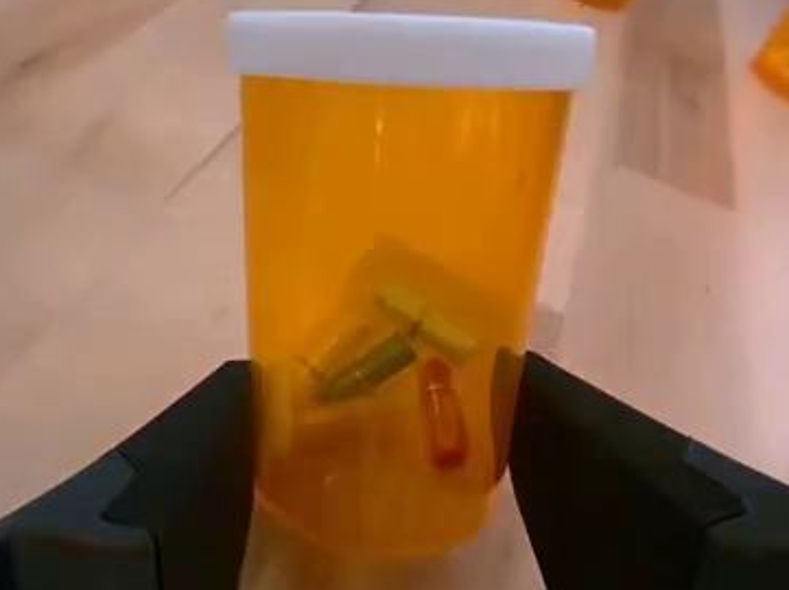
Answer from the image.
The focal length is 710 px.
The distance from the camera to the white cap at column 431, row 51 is 3 in.
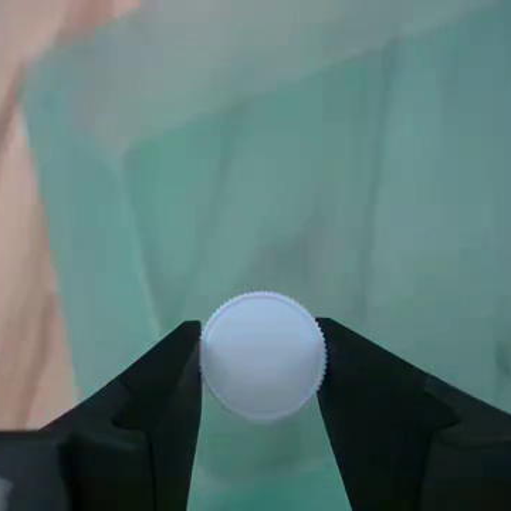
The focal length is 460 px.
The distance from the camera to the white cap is 4 in.
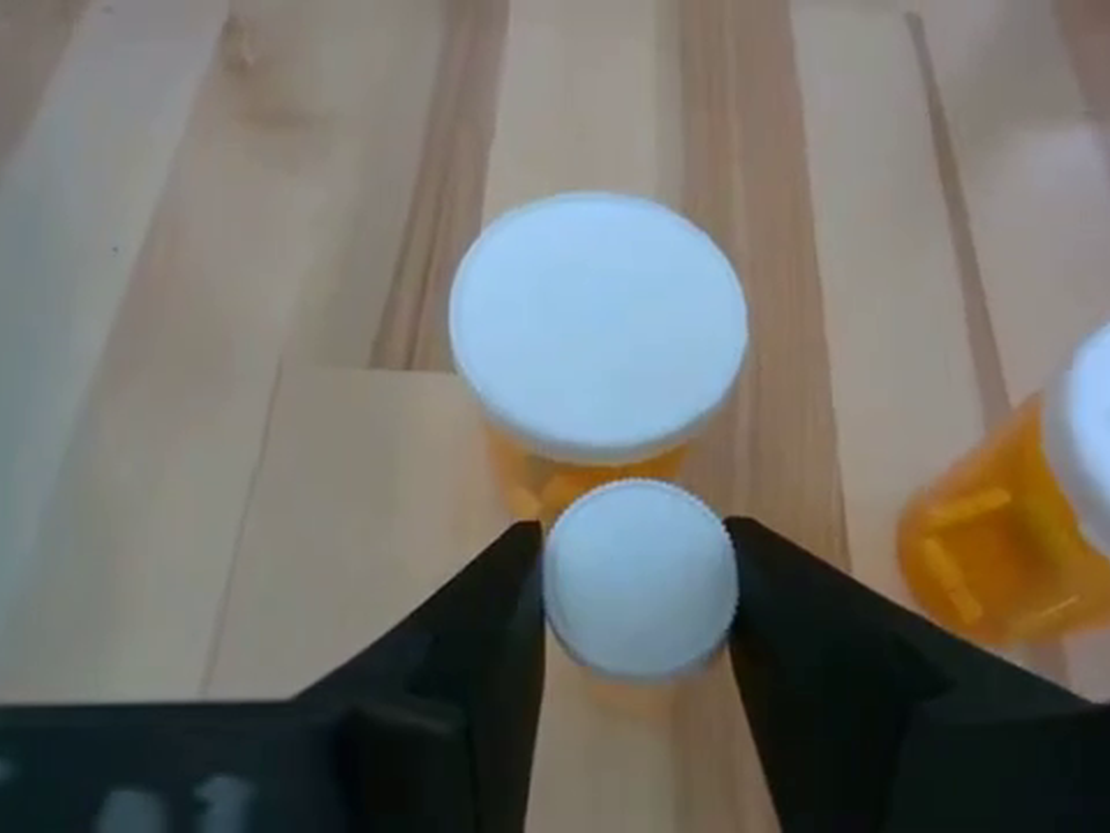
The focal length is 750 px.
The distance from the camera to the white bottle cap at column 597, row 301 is 4 in.
